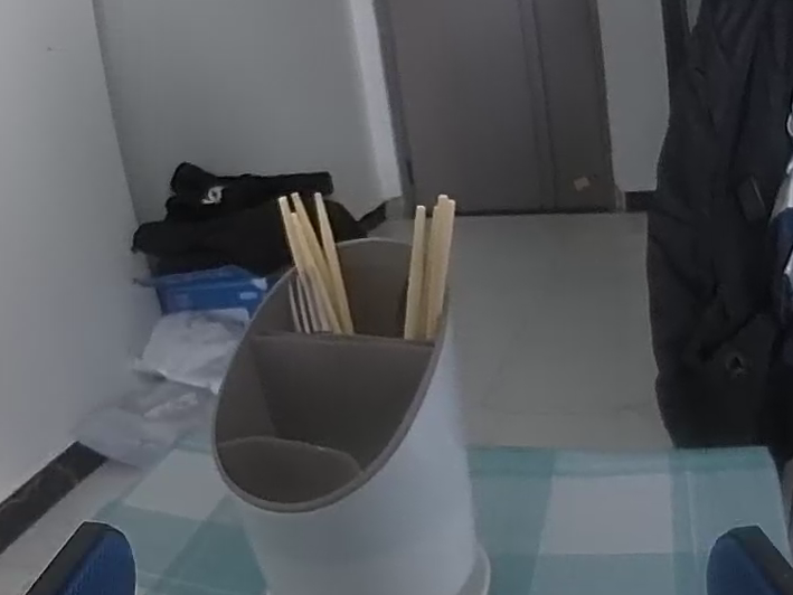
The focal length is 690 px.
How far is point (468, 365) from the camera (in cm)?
151.6
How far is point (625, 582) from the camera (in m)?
0.328
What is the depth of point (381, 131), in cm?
263.1
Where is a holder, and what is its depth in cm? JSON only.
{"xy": [356, 482], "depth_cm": 25.2}
